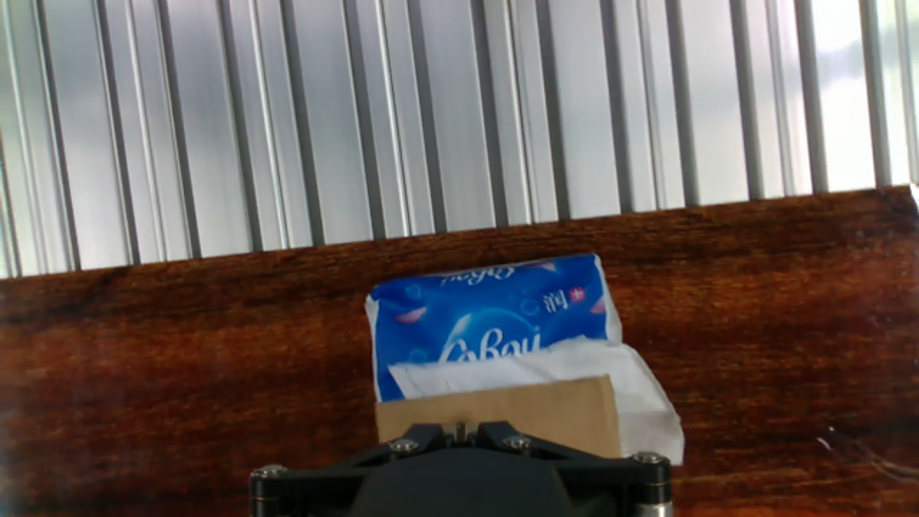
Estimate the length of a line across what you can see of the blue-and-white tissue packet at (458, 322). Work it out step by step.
Actual size ≈ 13.9 cm
Endpoints: (374, 345), (606, 284)
Apparent size = √((606 - 374)² + (345 - 284)²) = 240 px
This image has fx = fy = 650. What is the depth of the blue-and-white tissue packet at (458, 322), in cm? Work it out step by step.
Depth = focal length · actual size / apparent size = 650 · 13.9 / 240 = 37.6 cm
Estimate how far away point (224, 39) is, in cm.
41.2
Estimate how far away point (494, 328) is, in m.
0.367
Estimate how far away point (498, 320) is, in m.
0.367
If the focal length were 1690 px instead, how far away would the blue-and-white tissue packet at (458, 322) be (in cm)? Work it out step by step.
Depth = focal length · actual size / apparent size = 1690 · 13.9 / 240 = 97.9 cm
